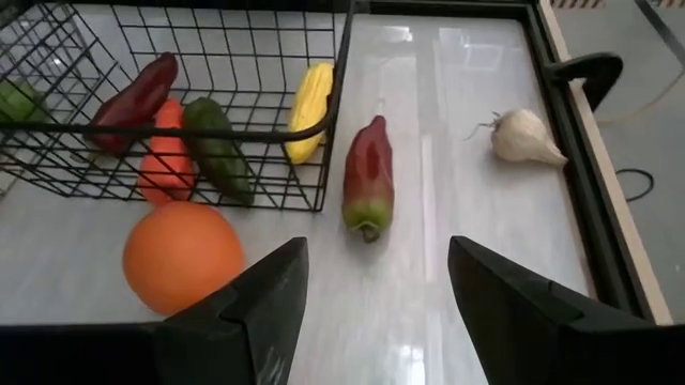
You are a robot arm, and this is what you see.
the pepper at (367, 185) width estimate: 38 mm
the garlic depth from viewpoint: 298 mm
